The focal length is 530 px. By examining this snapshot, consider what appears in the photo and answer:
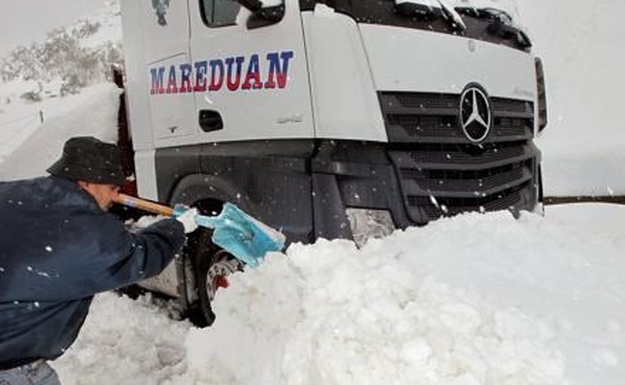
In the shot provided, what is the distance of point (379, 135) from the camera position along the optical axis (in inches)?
113

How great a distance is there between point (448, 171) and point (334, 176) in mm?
738

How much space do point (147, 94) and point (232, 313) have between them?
2.07m

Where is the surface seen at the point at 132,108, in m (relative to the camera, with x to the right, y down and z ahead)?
(-1.44, -0.67, 4.36)

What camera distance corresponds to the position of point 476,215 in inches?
118

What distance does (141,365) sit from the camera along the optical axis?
3.73 meters

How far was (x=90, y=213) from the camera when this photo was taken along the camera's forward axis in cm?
222

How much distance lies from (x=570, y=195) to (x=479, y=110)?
19.1 feet

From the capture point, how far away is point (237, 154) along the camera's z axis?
3313 millimetres

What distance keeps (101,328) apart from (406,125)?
2948 millimetres

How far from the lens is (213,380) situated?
278 cm

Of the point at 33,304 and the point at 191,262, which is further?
the point at 191,262

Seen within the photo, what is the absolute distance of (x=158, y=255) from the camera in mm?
2299

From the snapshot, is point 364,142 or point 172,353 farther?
point 172,353

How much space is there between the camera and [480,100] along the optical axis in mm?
3291

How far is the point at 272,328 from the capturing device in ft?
8.47

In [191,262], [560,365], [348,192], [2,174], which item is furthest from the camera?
[2,174]

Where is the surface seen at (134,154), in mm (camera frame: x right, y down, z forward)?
(-1465, -312, 4452)

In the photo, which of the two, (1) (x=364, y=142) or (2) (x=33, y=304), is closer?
(2) (x=33, y=304)

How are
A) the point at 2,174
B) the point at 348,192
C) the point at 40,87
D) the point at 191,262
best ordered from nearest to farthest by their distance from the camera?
the point at 348,192
the point at 191,262
the point at 2,174
the point at 40,87

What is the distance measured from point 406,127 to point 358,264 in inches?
38.2

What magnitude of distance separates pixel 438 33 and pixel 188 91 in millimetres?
1694

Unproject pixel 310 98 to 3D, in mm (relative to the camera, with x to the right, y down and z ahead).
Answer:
(-10, -511, 2946)
